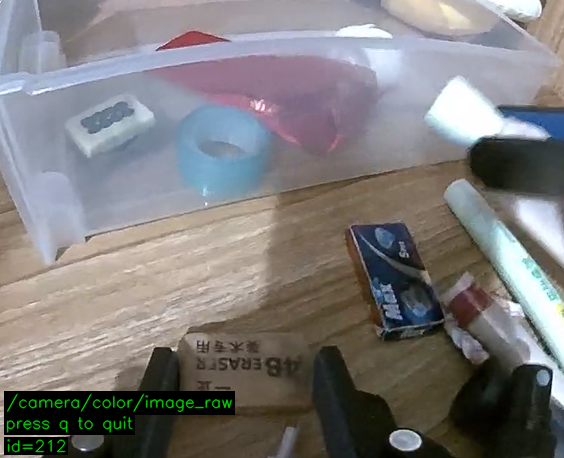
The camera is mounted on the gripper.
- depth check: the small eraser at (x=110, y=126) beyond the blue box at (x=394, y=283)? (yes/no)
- No
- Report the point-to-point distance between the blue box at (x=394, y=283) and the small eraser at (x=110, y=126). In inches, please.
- 4.4 in
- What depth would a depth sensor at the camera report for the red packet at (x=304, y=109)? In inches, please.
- 5.7 in
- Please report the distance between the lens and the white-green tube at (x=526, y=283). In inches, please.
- 6.0 in
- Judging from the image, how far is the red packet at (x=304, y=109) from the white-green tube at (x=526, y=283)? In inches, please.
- 4.4 in
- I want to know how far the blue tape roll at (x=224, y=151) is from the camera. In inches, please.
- 5.8 in
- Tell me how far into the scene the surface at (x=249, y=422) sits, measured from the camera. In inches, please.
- 4.8 in
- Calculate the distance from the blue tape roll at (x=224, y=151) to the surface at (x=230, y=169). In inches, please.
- 0.4 in
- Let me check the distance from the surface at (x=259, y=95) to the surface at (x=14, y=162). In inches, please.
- 3.1 in
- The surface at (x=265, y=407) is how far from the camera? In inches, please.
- 4.7 in
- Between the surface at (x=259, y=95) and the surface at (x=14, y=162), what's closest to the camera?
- The surface at (x=14, y=162)
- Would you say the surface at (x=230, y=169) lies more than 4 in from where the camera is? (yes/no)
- Yes
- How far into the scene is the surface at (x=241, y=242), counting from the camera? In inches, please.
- 6.5 in
